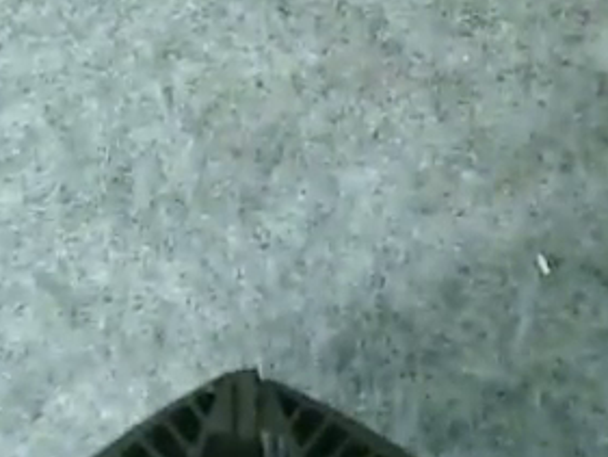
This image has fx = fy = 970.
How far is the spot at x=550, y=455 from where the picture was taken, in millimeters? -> 155 millimeters
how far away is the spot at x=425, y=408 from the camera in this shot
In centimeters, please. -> 16.0 centimeters
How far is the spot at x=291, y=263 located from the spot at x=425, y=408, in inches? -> 1.4 inches
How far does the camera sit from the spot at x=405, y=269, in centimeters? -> 16.9 centimeters
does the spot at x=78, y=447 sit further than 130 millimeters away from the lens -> Yes
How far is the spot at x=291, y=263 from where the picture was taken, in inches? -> 6.8 inches
